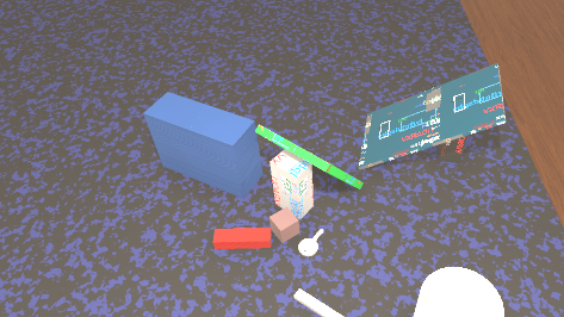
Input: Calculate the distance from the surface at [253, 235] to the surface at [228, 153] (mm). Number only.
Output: 123
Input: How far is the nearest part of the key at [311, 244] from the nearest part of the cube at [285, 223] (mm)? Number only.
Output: 15
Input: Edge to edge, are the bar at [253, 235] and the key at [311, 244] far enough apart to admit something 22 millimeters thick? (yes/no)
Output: yes
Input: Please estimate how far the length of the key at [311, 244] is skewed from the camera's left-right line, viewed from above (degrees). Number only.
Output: 60
